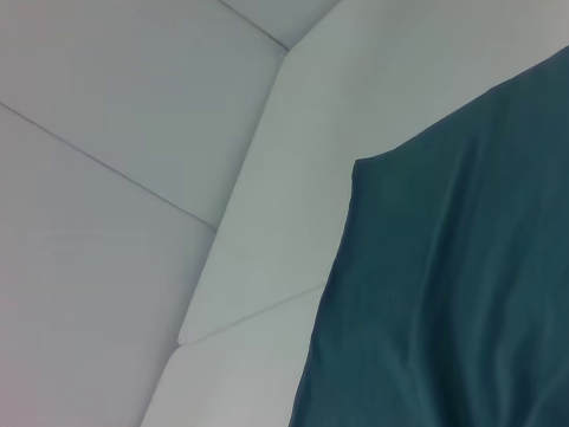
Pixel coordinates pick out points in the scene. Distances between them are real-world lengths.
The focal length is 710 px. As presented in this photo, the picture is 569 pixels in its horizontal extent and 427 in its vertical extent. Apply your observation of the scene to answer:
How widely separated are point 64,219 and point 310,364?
48.2cm

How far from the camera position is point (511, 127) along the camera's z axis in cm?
55.7

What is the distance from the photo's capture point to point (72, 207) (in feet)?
3.22

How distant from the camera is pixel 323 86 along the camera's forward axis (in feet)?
3.38

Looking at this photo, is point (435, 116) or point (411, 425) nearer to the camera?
point (411, 425)

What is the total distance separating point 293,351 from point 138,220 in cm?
43.0

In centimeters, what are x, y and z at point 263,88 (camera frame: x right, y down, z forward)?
(-3.7, -21.6, 122.2)

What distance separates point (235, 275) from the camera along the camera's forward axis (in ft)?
3.05

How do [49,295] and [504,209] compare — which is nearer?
[504,209]

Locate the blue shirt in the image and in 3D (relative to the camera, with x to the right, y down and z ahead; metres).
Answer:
[502, 296], at (0.141, 0.054, 0.472)

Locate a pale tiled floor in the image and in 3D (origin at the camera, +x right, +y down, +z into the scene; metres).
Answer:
[40, 142], at (-0.335, -0.098, 0.981)

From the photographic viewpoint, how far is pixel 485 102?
0.61m

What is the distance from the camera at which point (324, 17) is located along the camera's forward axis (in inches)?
48.27

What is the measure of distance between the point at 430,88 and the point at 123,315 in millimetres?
521

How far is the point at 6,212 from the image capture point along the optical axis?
3.059 ft

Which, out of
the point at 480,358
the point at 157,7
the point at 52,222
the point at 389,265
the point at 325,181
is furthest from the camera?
the point at 157,7

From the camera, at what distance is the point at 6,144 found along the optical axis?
95.5cm

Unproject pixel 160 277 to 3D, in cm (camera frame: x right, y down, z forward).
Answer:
(-17.8, 9.2, 102.6)

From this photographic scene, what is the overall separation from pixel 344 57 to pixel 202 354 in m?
0.46
